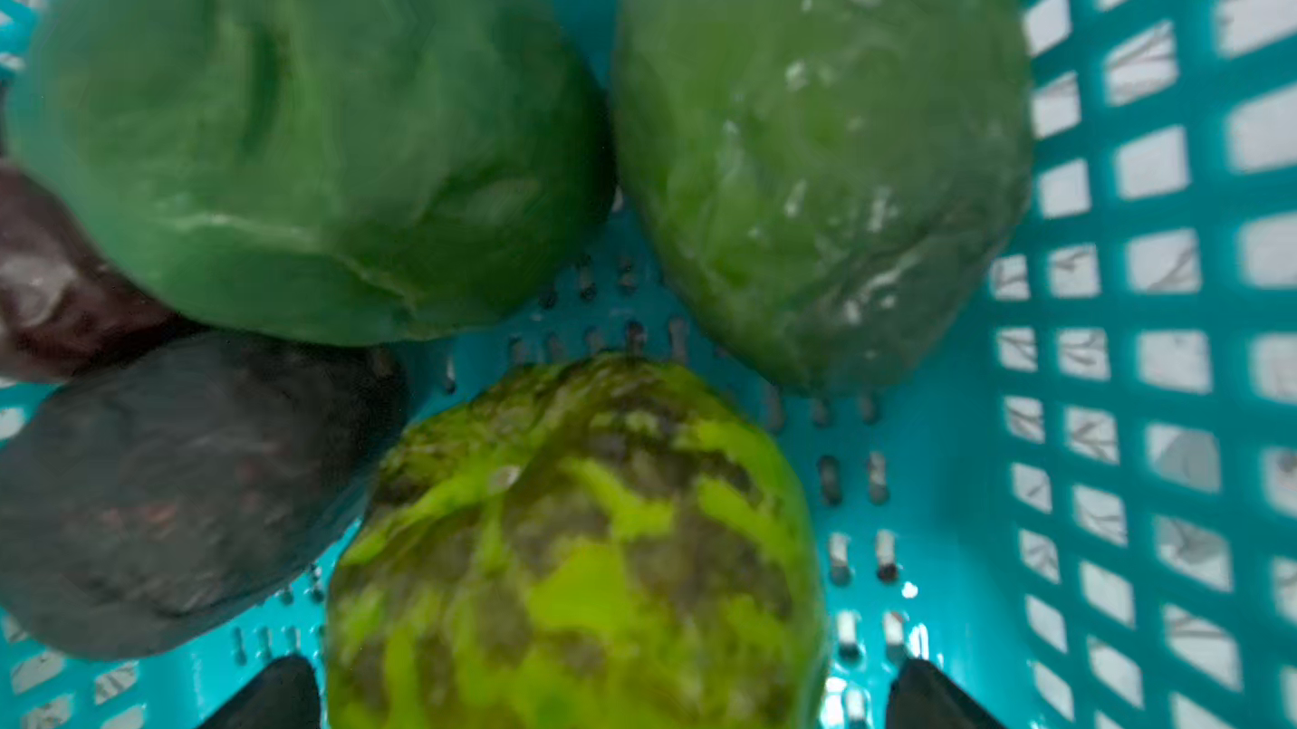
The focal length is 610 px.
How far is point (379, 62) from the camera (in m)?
0.079
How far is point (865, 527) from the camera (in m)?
0.125
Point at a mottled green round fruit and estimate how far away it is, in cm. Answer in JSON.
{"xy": [568, 629], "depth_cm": 6.9}
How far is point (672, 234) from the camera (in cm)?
8.4
